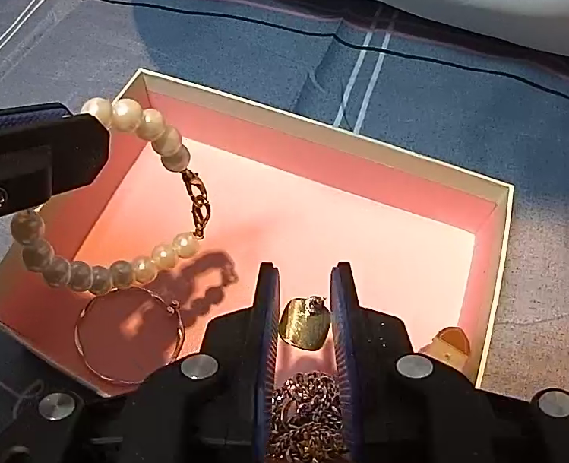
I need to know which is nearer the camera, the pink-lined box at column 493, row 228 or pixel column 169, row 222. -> pink-lined box at column 493, row 228
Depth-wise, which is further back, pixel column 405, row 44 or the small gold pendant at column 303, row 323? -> pixel column 405, row 44
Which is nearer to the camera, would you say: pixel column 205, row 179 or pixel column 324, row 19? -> pixel column 205, row 179
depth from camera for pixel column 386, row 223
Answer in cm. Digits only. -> 24.1
